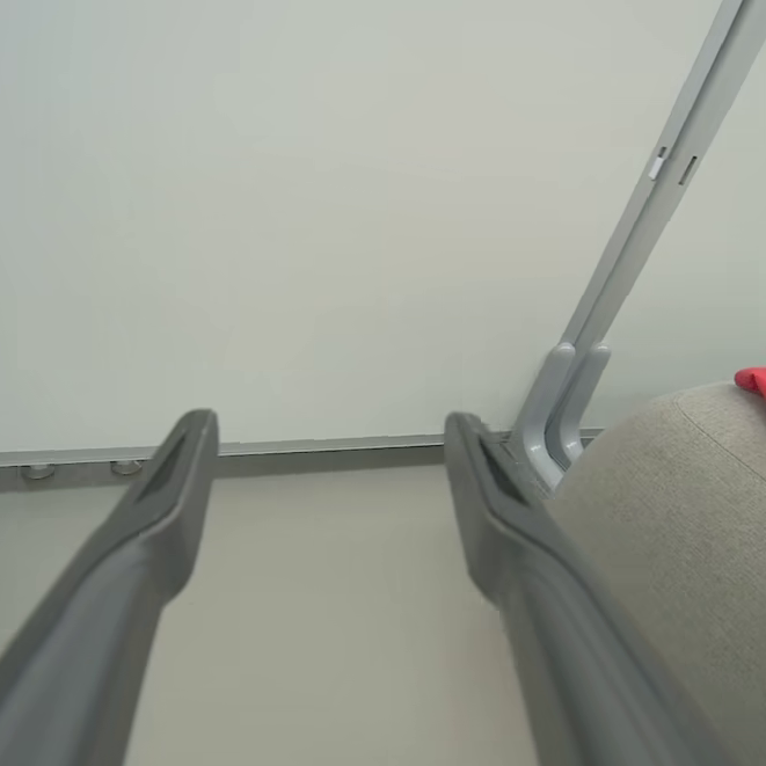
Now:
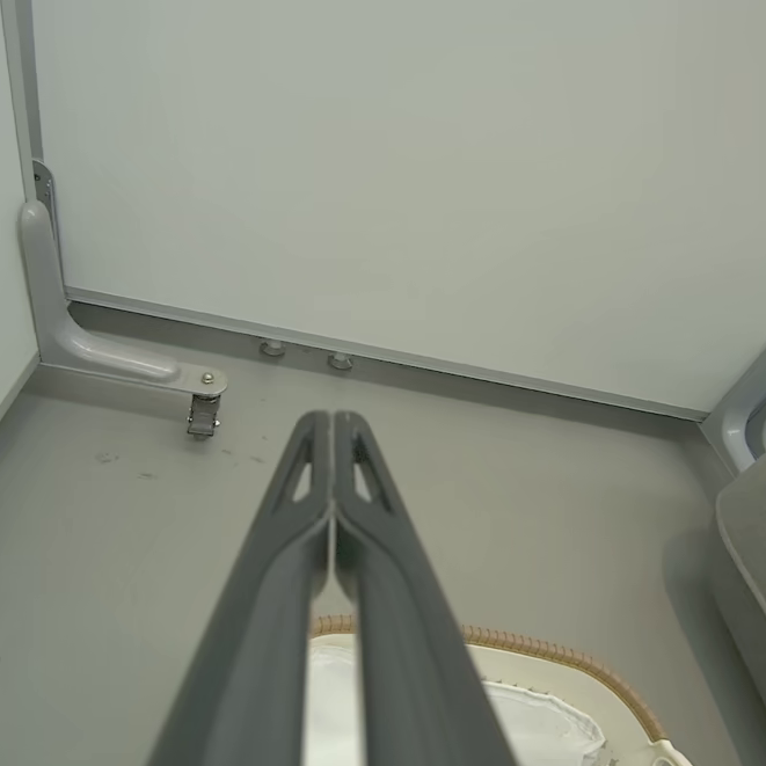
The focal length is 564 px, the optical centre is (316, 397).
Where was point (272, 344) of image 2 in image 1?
[36, 468]
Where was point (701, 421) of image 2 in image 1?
[505, 440]
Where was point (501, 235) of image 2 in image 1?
[259, 307]
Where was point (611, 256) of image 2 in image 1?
[377, 308]
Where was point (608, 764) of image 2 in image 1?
out of view
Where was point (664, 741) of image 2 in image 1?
out of view
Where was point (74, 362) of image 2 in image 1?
out of view
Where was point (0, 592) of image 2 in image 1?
out of view
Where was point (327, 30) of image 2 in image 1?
out of view
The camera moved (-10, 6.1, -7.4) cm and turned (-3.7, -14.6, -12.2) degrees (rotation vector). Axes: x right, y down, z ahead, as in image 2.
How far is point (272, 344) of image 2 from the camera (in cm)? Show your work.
Same point in image 1: (36, 468)
Lens distortion: small
With the camera's turn undone = (36, 468) rotated by (3.7, 14.6, 12.2) degrees = (194, 386)
Parallax in x = 194 − 272 = -78 px
Pixels from centre = 194 − 316 = -122 px
Depth = (focal length × move right − pixels from centre × move ahead) / parallax = (564 × (-10) − (-122) × (-7.4)) / (-78) = (-5640 − 902.8) / (-78) = -6542.8 / (-78) = 83.9 cm
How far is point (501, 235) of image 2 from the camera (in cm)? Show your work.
Same point in image 1: (259, 307)
Lens distortion: small
With the camera's turn undone = (259, 307) rotated by (3.7, 14.6, 12.2) degrees = (428, 273)
Parallax in x = 428 − 501 = -73 px
Pixels from centre = 428 − 316 = 112 px
Depth = (focal length × move right − pixels from centre × move ahead) / parallax = (564 × (-10) − 112 × (-7.4)) / (-73) = (-5640 − (-828.8)) / (-73) = -4811.2 / (-73) = 65.9 cm
